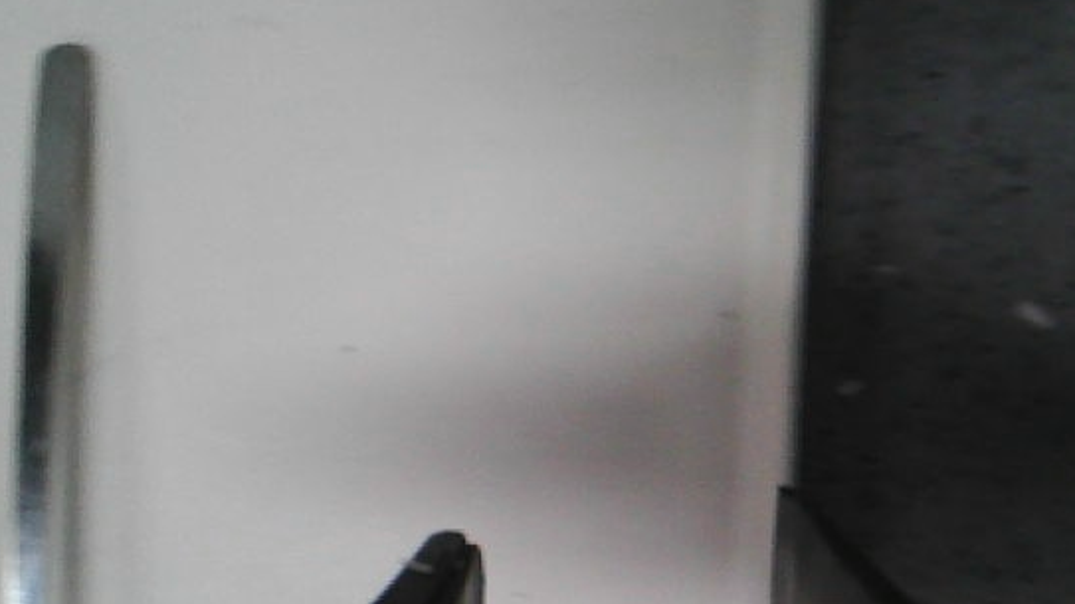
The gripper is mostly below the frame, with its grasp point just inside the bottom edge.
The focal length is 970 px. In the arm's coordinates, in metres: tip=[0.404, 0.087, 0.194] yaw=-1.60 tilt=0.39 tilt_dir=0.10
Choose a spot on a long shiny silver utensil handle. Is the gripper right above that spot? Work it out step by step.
Long shiny silver utensil handle: at (60, 157)
Where the gripper would land: (657, 504)
Offset right in the picture ≈ -0.112 m
Offset up in the picture ≈ 0.070 m
Picture right, in the arm's axes = (cos(yaw), sin(yaw)) = (cos(-1.60), sin(-1.60)) = (-0.029, -1.000)
Picture up, in the arm's axes = (-sin(yaw), cos(yaw)) = (1.000, -0.029)
Move = offset right × picture right + offset up × picture up = -0.112 × (-0.029, -1.000) + 0.070 × (1.000, -0.029) = (0.073, 0.110) m
Target = tip + move = (0.404, 0.087) + (0.073, 0.110) = (0.477, 0.197) m
Length of the move = √(0.073² + 0.110²) = 0.132 m
Lined up (within 0.02 m)? 0.132 ≥ 0.02, so no
